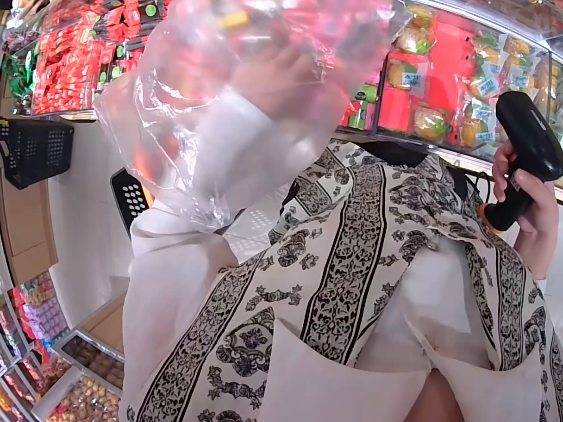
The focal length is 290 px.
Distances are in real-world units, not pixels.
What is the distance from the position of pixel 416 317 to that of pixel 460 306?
3.7cm

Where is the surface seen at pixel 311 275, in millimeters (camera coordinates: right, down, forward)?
(20, 45, 195)

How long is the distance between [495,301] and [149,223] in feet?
1.140

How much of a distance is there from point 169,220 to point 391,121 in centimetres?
37.2

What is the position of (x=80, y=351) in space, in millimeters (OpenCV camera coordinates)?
(-1109, 718, 1101)

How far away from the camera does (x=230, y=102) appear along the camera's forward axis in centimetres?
28.4

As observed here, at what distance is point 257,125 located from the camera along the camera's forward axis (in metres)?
0.289

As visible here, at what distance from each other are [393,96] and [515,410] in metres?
0.456

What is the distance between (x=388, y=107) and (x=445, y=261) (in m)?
0.333

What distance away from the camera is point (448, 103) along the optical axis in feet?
1.297

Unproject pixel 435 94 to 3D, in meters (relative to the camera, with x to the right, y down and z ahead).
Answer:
(0.251, -0.201, 0.397)

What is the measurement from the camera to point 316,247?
0.207 metres

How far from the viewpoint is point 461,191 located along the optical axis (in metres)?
0.326

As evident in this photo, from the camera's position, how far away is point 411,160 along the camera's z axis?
341mm

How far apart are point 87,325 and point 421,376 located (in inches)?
64.31

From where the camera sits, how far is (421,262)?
18.1cm

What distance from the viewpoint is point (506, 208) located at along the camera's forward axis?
9.76 inches

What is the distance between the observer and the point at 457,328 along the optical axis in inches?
6.15
